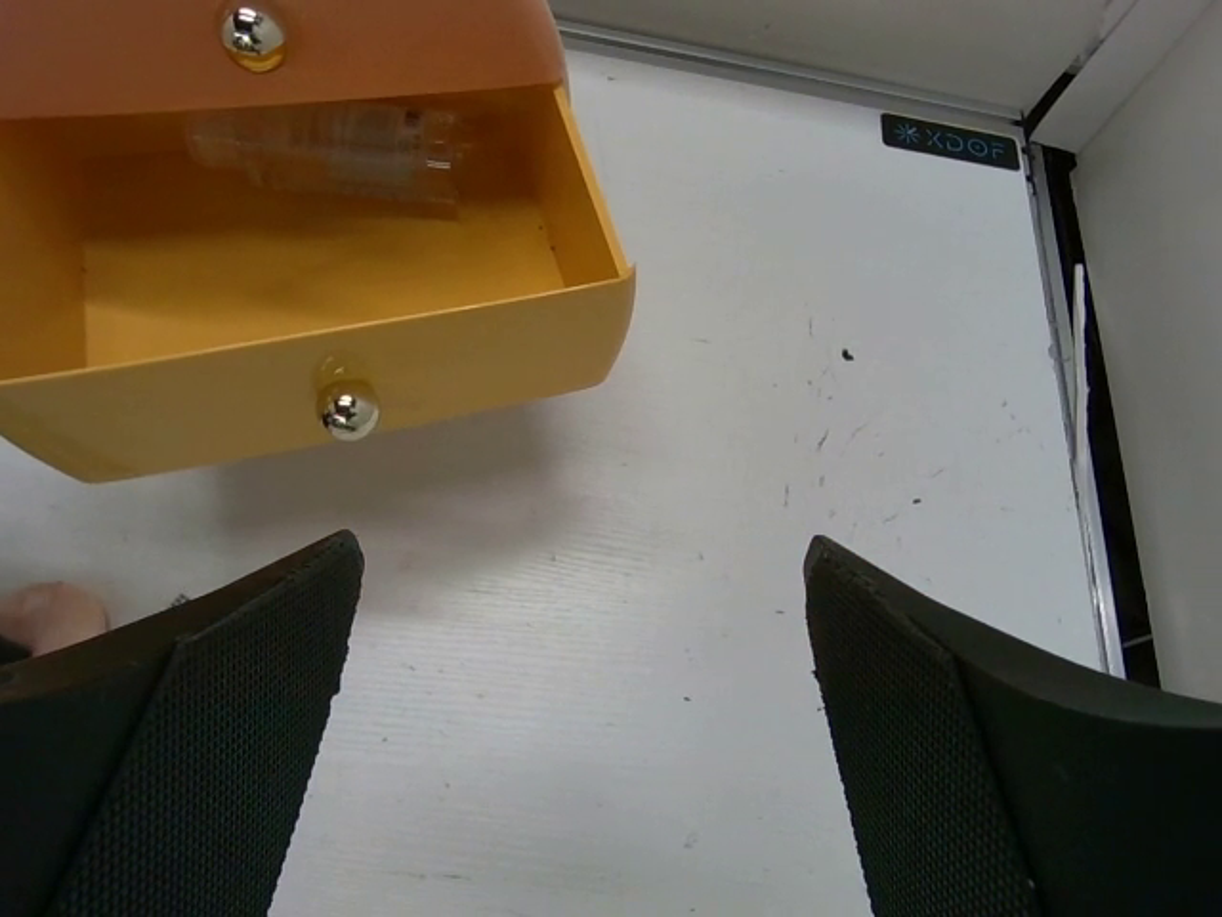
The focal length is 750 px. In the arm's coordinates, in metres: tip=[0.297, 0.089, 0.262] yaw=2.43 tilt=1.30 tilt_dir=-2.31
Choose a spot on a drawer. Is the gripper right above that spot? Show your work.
Drawer: pixel (478, 354)
Where the gripper would land: (542, 700)
Error right in the image ≈ -0.033 m
Error up in the image ≈ 0.106 m
Image right, in the arm's axes = (cos(yaw), sin(yaw)) = (cos(2.43), sin(2.43)) = (-0.757, 0.653)
Image up, in the arm's axes = (-sin(yaw), cos(yaw)) = (-0.653, -0.757)
Move = error right * image right + error up * image up = -0.033 * (-0.757, 0.653) + 0.106 * (-0.653, -0.757) = (-0.044, -0.102) m
New position = tip + move = (0.297, 0.089) + (-0.044, -0.102) = (0.253, -0.013) m
Distance to move = sqrt((-0.044)^2 + (-0.102)^2) = 0.111 m
Lined up (within 0.02 m)? 0.111 >= 0.02, so no
